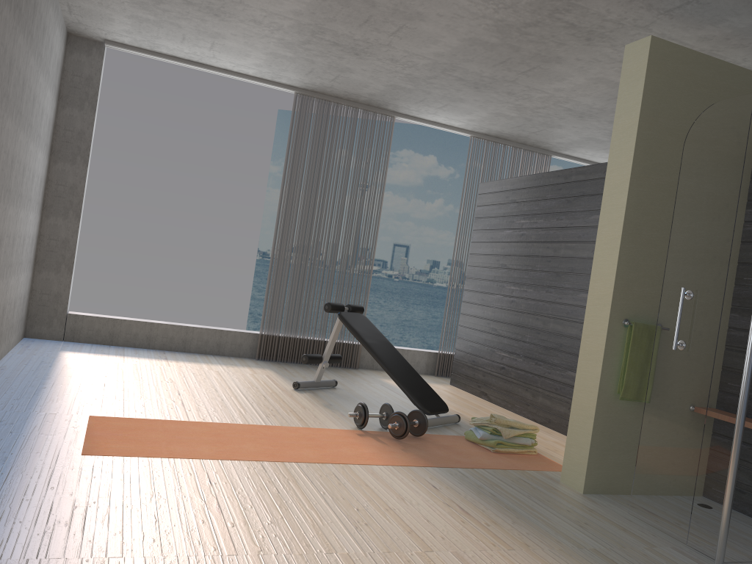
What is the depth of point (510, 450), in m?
4.336
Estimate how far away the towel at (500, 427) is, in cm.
439.8
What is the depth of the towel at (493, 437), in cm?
438.1
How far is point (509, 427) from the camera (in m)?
4.312
